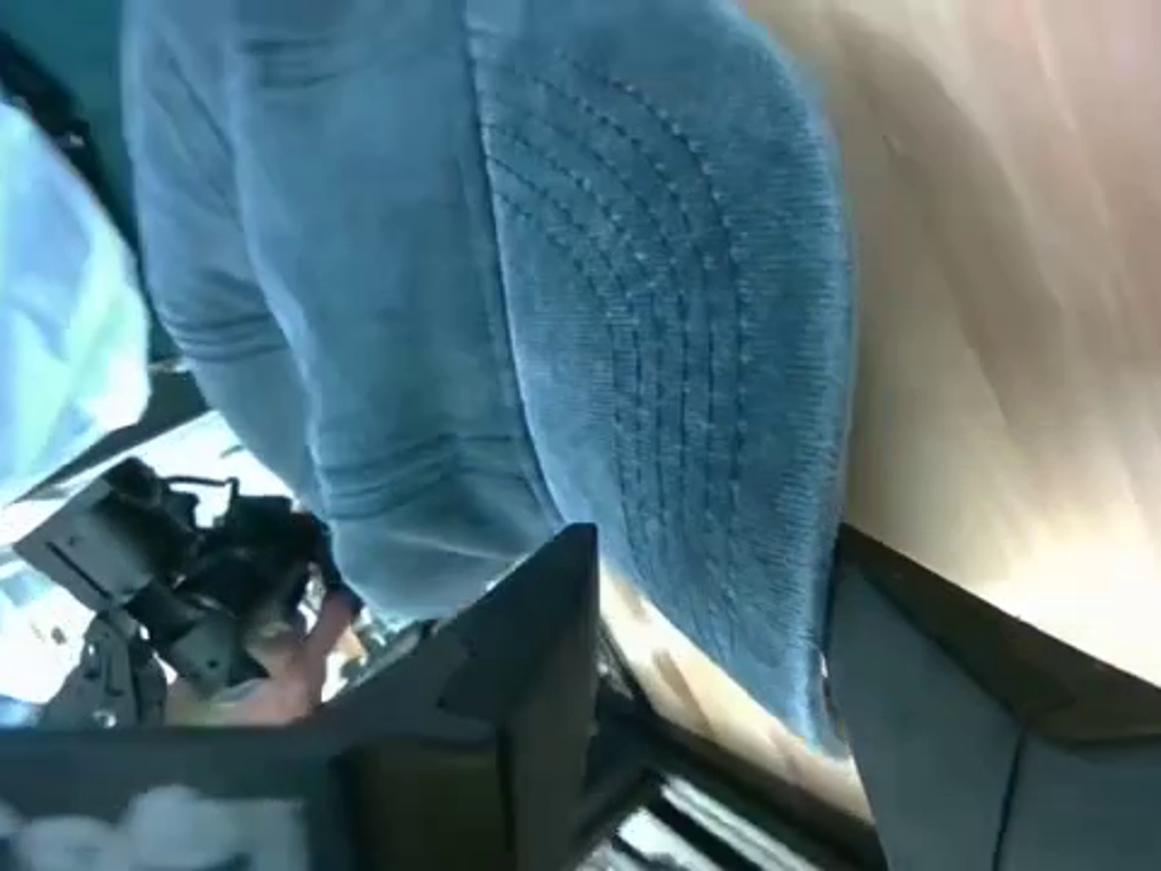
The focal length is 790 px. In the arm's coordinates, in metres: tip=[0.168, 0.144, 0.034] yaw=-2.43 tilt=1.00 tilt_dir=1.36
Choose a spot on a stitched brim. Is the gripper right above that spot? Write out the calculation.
Stitched brim: pixel (688, 364)
Going straight down, the gripper lands at: (746, 549)
Gap right in the picture ≈ -0.022 m
Gap up in the picture ≈ 0.015 m
Picture right, in the arm's axes = (cos(yaw), sin(yaw)) = (cos(-2.43), sin(-2.43)) = (-0.757, -0.653)
Picture up, in the arm's axes = (-sin(yaw), cos(yaw)) = (0.653, -0.757)
Move = gap right × picture right + gap up × picture up = -0.022 × (-0.757, -0.653) + 0.015 × (0.653, -0.757) = (0.026, 0.003) m
Target = tip + move = (0.168, 0.144) + (0.026, 0.003) = (0.194, 0.147) m
Length of the move = √(0.026² + 0.003²) = 0.026 m
Lined up (within 0.02 m)? 0.026 ≥ 0.02, so no
